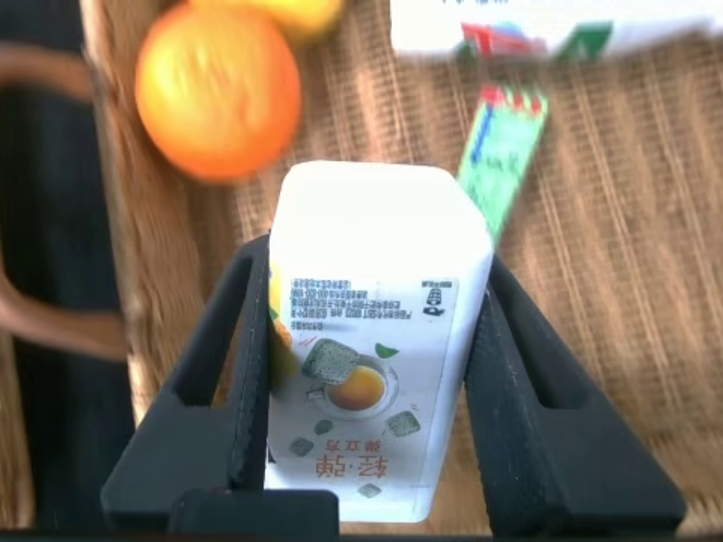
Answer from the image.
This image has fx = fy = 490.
which is nearer, the spot at (407,228) or the spot at (449,465)
Use a full sentence.
For the spot at (407,228) versus the spot at (449,465), closer to the camera is the spot at (407,228).
farther from camera: the spot at (652,173) than the spot at (64,38)?
no
Between the spot at (64,38) and the spot at (699,74), what's the distance? Use a full sentence.
The Euclidean distance from the spot at (64,38) to the spot at (699,74) measures 336 mm.
Could you work out the distance between the spot at (0,319) and the spot at (449,465)? Use a full sentence.
Measured in 3D, the distance from the spot at (0,319) to the spot at (449,465) is 192 mm.
Ranking the spot at (18,511) and the spot at (0,319) by distance from the camera, which comes out farther? Use a full sentence.
Between the spot at (18,511) and the spot at (0,319), the more distant from the lens is the spot at (18,511).
Estimate the camera's range to the spot at (699,74). Use a full sentence.
The distance from the camera to the spot at (699,74) is 239 mm.
What's the straight distance from the spot at (652,173) over to the spot at (18,511)? Use a full sentence.
The vector from the spot at (652,173) to the spot at (18,511) has a length of 357 mm.
